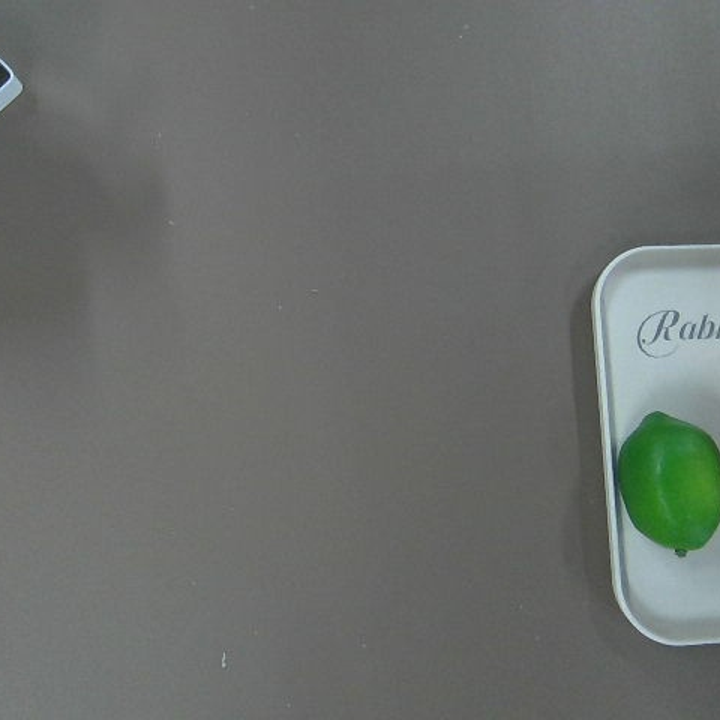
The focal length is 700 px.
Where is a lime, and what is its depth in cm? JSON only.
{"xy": [672, 482], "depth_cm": 35.1}
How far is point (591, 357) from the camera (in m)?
0.401
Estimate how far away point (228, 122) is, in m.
0.403
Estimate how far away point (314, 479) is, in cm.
38.5
